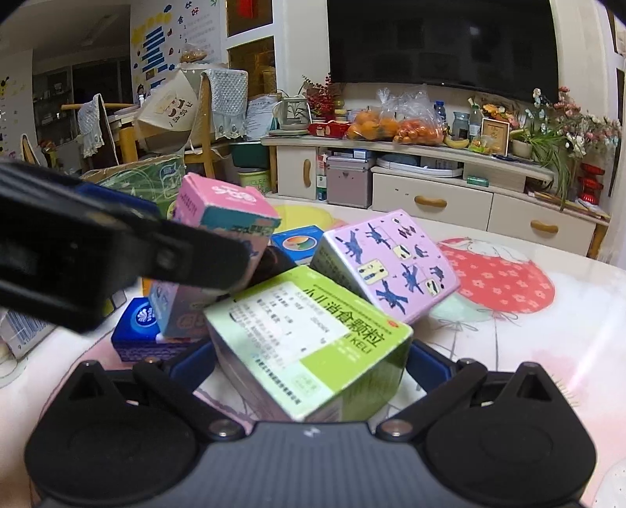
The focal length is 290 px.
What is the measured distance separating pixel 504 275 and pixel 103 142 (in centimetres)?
191.8

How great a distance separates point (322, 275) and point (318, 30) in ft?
5.70

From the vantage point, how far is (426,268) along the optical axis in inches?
6.42

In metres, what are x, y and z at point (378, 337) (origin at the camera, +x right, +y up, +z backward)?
(0.028, -0.027, -0.117)

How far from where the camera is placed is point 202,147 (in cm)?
145.6

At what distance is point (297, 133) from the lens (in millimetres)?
1392

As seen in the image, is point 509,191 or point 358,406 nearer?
point 358,406

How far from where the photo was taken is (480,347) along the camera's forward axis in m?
0.17

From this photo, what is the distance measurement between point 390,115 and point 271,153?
667mm

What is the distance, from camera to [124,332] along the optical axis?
0.15 metres

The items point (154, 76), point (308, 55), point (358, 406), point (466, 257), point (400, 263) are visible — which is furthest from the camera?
point (154, 76)

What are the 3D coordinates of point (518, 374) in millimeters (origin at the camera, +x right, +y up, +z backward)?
(60, -30, -65)

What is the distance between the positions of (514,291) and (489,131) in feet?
4.05

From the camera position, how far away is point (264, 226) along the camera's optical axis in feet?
0.43

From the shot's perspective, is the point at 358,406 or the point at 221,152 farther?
the point at 221,152

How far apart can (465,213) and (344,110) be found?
0.81 meters

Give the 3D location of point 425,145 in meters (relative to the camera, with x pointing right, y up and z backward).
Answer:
(0.503, 0.561, -1.129)

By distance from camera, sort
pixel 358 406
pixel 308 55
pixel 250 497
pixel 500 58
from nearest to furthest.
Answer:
pixel 250 497 → pixel 358 406 → pixel 500 58 → pixel 308 55

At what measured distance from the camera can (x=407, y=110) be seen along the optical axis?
1.17 m

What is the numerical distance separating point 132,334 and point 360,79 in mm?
1581

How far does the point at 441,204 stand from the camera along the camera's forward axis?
115.5 centimetres

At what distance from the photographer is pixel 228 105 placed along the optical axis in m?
1.42

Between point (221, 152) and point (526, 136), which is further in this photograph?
point (221, 152)
